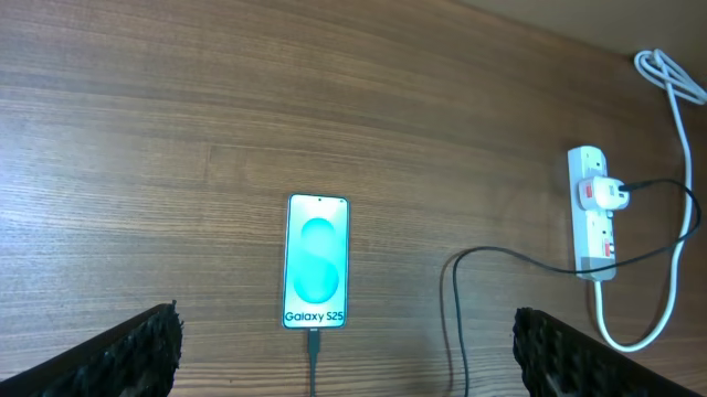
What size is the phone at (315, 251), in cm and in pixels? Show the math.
Real span ≈ 14.4 cm
Opposite edges: (314, 326), (317, 195)
Span in pixels = √((317 - 314)² + (326 - 195)²) = 131 px
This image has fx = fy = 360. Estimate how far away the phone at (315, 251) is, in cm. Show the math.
Depth = focal length × real span / span in pixels = 360 × 14.4 / 131 = 39.6 cm
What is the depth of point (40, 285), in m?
0.317
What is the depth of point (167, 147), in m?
0.374
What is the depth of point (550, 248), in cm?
52.7
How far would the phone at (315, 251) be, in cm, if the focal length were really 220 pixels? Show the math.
Depth = focal length × real span / span in pixels = 220 × 14.4 / 131 = 24.2 cm
